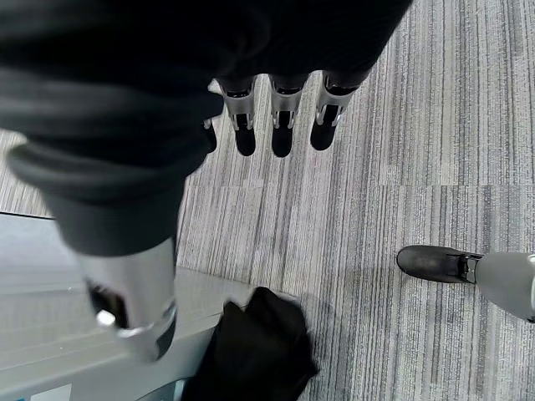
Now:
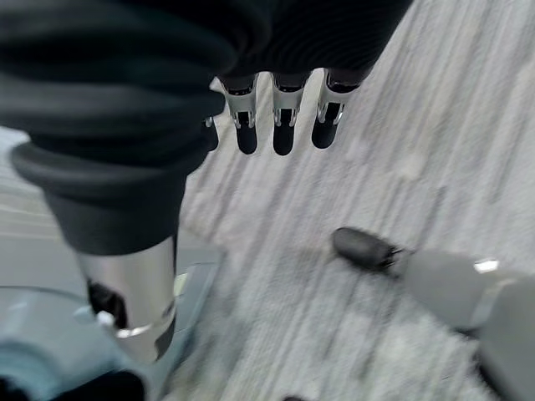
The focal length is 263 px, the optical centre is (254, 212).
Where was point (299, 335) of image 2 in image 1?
[401, 366]
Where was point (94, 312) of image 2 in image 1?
on the gripper
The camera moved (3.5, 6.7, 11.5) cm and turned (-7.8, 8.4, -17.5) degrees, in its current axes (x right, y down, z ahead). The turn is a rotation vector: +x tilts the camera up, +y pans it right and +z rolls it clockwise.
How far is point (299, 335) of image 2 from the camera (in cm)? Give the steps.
Same point in image 1: (401, 366)
Lens distortion: small
With the camera's turn undone = (401, 366) rotated by (7.8, -8.4, 17.5) degrees = (306, 341)
Shift in x = 306 - 299 = 7 px, too small to triangulate
Depth ~ 50.4 cm
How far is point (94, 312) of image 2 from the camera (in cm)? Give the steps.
Same point in image 1: it moves with the camera, so can't triangulate
Depth ~ 9.5 cm
